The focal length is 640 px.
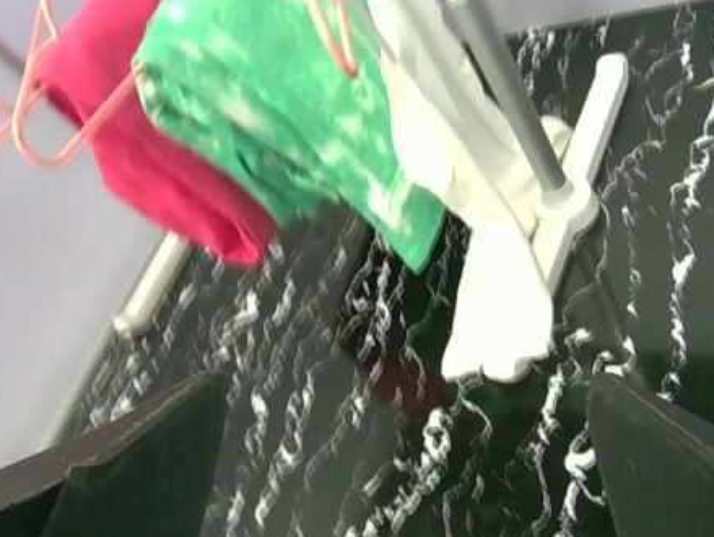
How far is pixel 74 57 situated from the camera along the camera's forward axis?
1.684 feet

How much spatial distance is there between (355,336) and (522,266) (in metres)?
0.239

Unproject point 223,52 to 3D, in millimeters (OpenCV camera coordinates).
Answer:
(-91, -148, 455)

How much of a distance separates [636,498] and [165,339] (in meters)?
0.780

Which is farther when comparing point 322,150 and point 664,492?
point 322,150

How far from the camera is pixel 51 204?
92.5cm

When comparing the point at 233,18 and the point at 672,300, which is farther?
the point at 672,300

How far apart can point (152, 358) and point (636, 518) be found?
0.780 metres

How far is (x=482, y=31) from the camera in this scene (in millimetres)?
451

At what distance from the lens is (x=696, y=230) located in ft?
1.727

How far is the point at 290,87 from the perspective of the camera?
0.485 m

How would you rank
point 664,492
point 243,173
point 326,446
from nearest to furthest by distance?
point 664,492
point 243,173
point 326,446

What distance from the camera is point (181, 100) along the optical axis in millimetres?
471

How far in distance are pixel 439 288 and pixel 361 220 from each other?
162 millimetres

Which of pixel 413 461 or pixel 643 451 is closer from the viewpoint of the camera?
pixel 643 451

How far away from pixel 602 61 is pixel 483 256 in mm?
251

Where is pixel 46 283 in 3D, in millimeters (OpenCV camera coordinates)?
(-430, 23, 922)

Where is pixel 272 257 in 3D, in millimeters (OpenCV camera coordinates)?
(-104, -12, 808)

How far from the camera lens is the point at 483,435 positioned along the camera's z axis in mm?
527

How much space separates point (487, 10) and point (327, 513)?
0.433m

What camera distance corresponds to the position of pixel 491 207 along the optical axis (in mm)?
443

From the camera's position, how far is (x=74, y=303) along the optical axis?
0.955m

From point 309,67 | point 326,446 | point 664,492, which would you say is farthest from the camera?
point 326,446
